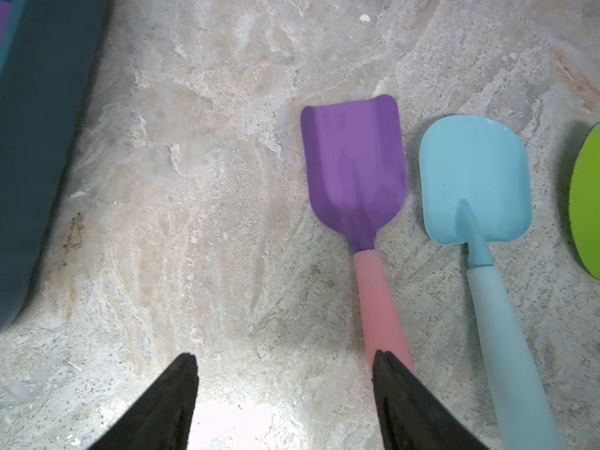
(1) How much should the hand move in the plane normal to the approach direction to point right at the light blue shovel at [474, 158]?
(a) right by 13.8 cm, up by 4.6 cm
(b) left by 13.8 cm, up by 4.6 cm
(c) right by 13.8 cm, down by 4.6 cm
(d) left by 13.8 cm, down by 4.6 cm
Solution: a
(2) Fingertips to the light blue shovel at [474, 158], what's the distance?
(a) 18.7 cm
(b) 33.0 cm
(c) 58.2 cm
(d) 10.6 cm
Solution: a
